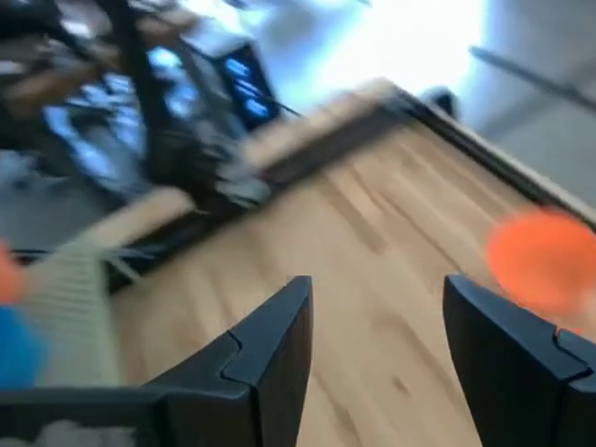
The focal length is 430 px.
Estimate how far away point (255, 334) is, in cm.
7.4
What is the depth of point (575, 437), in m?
0.059
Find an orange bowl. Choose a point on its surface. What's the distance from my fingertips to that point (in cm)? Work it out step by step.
Where the fingertips would meet: pixel (389, 300), depth ~ 10.9 cm
Orange bowl: pixel (547, 259), depth ~ 50.2 cm
Ahead = object depth - fingertip depth = 50.2 - 10.9 = 39.3 cm
Right of the fingertips ~ 22.5 cm
Down from the fingertips ~ 1.9 cm
Total distance = sqrt(ahead**2 + right**2 + down**2) = sqrt(39.3**2 + 22.5**2 + 1.9**2) = 45.3 cm
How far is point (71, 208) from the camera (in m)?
2.335
